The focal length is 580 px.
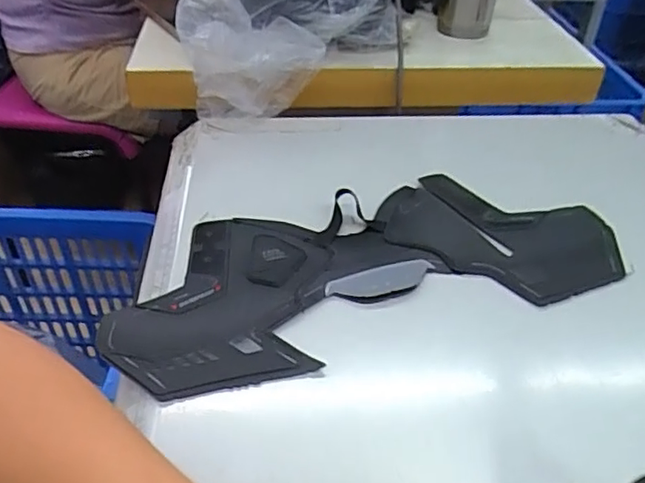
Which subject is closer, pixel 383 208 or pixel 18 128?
pixel 383 208

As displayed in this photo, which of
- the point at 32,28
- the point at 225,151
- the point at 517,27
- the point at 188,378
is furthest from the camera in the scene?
the point at 32,28

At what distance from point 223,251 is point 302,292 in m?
0.079

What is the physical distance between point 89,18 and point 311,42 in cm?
61.7

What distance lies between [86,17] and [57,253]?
0.491 metres

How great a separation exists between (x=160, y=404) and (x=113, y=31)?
86.0 cm

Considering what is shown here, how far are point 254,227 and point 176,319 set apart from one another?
0.365 feet

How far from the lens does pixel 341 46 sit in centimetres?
67.1

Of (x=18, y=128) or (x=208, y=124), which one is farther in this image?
(x=18, y=128)

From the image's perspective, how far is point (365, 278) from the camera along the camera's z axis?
43.5 centimetres

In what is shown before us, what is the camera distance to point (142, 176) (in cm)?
115.6

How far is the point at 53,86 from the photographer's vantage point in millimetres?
1064

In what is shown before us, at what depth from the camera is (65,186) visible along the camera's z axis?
1183mm

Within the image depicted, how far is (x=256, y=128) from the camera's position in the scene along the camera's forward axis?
60.7 cm

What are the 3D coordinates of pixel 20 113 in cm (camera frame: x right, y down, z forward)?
(-58.5, -24.9, 112.1)

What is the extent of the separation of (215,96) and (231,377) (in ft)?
1.027

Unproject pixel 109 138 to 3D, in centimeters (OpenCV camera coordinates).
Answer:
(-40.5, -19.6, 110.1)

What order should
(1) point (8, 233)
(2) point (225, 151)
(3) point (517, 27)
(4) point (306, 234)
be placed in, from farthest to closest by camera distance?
1. (3) point (517, 27)
2. (1) point (8, 233)
3. (2) point (225, 151)
4. (4) point (306, 234)

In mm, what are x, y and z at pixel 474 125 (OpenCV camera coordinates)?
(170, -130, 648)

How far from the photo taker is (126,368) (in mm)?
371

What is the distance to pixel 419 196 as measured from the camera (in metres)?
0.520

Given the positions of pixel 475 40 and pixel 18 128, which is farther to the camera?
pixel 18 128

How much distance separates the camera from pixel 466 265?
1.483 ft
